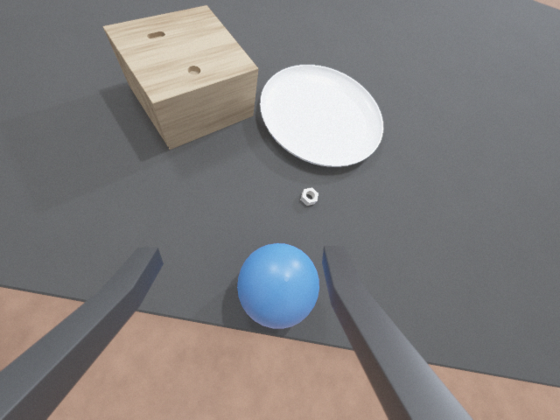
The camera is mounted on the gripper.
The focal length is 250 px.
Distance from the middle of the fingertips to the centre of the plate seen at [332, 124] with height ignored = 0.228 m
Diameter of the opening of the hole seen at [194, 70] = 0.012 m
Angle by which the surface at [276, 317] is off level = 51°
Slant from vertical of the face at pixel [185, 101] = 0°
